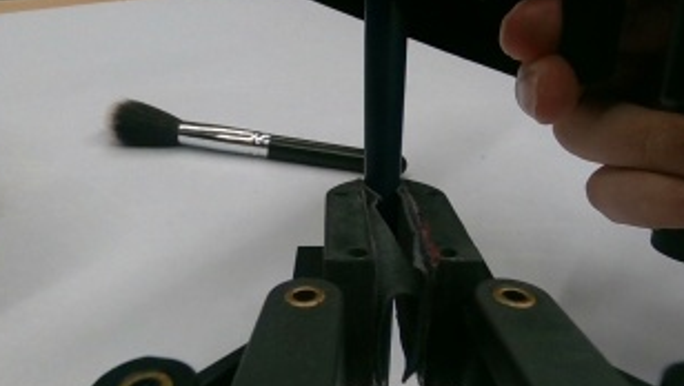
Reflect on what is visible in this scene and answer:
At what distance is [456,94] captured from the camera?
0.384 meters

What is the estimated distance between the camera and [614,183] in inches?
6.27

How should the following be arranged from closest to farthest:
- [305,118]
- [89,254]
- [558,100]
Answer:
[558,100]
[89,254]
[305,118]

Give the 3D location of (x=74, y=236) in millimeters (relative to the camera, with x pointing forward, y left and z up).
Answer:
(185, 104, -17)

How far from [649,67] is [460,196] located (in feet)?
0.379

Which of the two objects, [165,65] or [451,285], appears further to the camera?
[165,65]

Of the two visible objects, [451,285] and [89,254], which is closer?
[451,285]

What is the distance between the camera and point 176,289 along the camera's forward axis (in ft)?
0.568

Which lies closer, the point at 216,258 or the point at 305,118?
the point at 216,258

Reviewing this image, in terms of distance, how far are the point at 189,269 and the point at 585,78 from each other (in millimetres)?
153

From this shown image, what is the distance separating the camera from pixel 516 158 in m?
0.309

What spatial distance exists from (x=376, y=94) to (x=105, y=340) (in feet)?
0.402

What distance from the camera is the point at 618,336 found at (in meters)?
0.196

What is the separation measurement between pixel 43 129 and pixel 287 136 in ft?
0.405

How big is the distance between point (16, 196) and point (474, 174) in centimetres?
23.0

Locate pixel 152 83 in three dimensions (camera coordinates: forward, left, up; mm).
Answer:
(304, 121, 70)

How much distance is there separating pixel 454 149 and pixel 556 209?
0.233 ft

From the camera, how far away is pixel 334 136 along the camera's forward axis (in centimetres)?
28.9

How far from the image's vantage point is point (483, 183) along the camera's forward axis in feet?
0.908

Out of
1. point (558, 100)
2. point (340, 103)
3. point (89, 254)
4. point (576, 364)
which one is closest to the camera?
point (576, 364)

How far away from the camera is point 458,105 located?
365mm

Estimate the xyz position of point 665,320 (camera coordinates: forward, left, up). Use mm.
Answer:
(208, -140, -55)

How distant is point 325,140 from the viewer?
284 mm
